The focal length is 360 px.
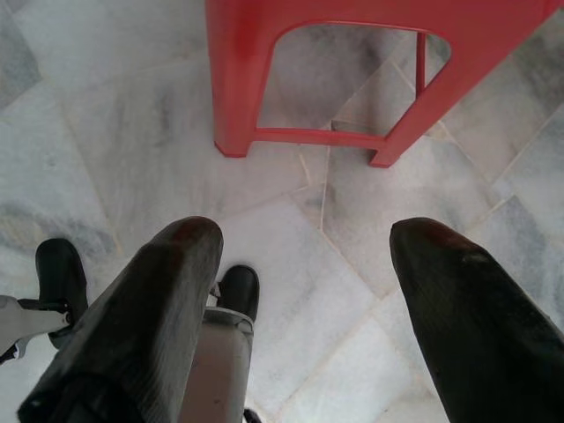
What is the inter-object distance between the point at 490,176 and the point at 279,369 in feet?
1.791

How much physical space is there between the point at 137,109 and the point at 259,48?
1.388ft

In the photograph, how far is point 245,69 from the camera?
13.30 inches

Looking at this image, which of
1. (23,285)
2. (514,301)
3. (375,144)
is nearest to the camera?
(514,301)

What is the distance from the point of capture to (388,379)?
2.123 feet

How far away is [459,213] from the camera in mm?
677

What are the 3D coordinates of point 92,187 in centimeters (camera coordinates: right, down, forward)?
(-34.0, -3.8, 63.4)

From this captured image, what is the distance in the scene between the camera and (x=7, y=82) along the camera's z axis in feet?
2.091

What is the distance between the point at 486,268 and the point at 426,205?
2.134 feet

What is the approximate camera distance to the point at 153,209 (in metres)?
0.637

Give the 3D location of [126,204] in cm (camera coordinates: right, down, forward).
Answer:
(-27.9, -0.6, 63.5)

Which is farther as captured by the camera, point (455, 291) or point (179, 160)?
point (179, 160)

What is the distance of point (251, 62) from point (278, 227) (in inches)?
14.50

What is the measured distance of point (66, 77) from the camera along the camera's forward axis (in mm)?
642

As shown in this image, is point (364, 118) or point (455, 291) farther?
point (364, 118)

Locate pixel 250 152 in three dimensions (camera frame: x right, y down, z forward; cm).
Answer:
(-5.6, -10.4, 65.2)

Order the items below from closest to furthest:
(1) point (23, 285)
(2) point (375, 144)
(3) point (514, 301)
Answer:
(3) point (514, 301), (2) point (375, 144), (1) point (23, 285)

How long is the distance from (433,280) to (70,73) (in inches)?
29.63

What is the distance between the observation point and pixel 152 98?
0.647 metres

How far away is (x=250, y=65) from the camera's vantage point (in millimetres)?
331

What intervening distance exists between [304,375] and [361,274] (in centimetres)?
21.2

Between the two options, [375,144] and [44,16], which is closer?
[375,144]

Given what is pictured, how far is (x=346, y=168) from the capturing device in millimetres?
663
